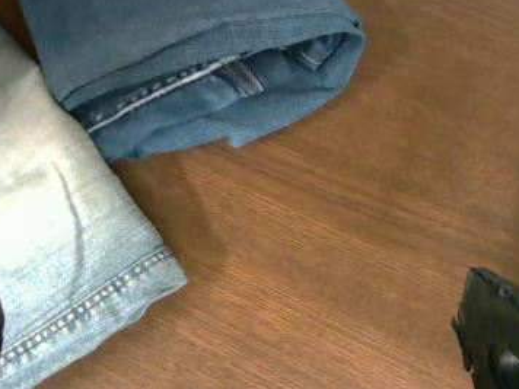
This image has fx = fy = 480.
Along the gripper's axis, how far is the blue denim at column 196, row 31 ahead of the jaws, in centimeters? 19.6 centimeters
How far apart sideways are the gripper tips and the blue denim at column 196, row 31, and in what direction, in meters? Left: 0.021 meters
